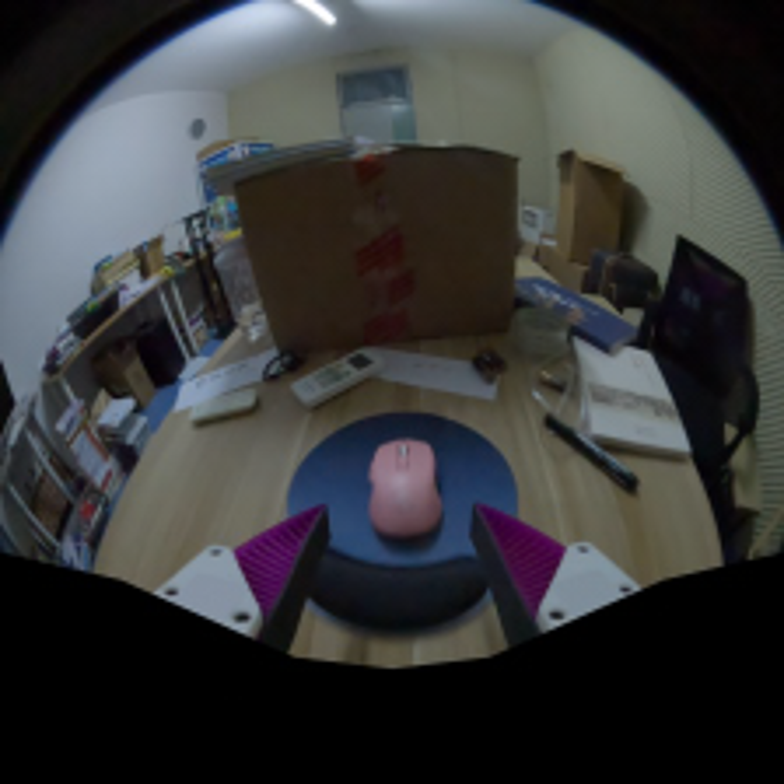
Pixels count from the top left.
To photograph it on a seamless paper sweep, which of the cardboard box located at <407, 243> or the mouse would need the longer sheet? the cardboard box
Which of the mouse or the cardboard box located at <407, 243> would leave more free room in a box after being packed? the mouse
